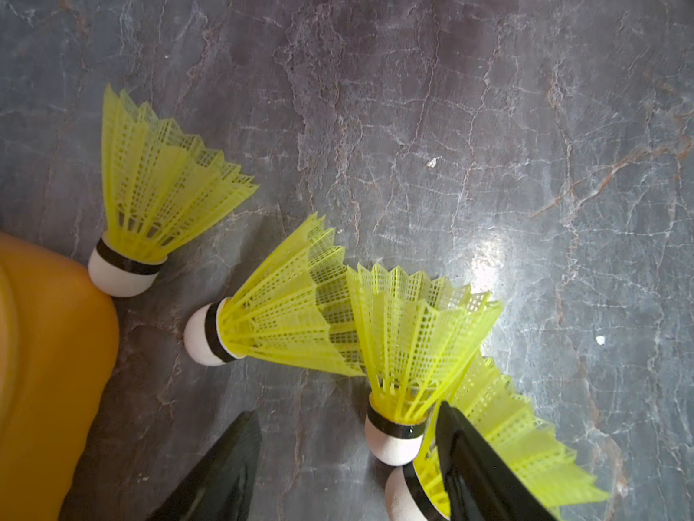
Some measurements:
How far off is pixel column 135, row 31 from whoever took this picture, in m? Return JSON.
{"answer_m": 0.167}
distance from camera to pixel column 369, row 410, in m? Return JSON.
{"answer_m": 0.130}
Does pixel column 482, row 407 lie farther from the camera than pixel column 326, row 404? Return JSON.
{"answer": false}
For this photo, is pixel column 365, row 364 or pixel column 248, row 107 closer to the camera? Return JSON.
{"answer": "pixel column 365, row 364"}
